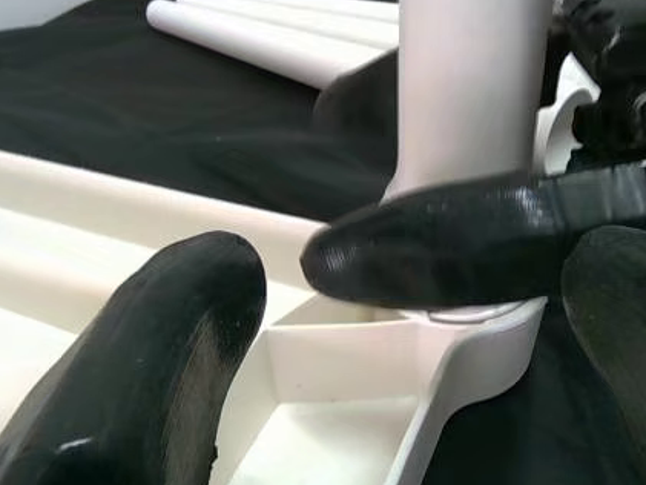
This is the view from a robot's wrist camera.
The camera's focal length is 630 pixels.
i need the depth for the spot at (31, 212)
The spot at (31, 212) sits 30 centimeters from the camera.
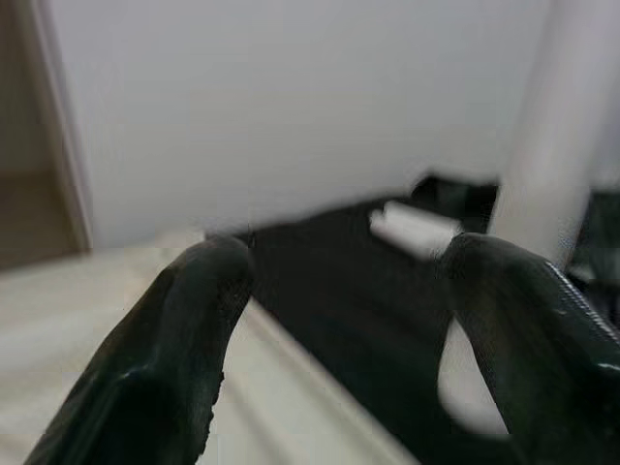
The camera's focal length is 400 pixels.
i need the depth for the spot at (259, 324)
The spot at (259, 324) sits 39 centimeters from the camera.
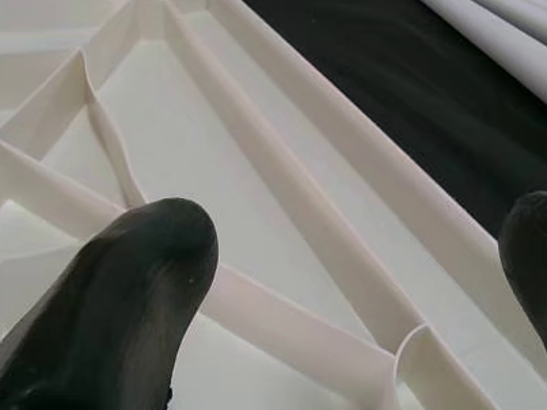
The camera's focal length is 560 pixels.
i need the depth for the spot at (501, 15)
The spot at (501, 15) sits 54 centimeters from the camera.
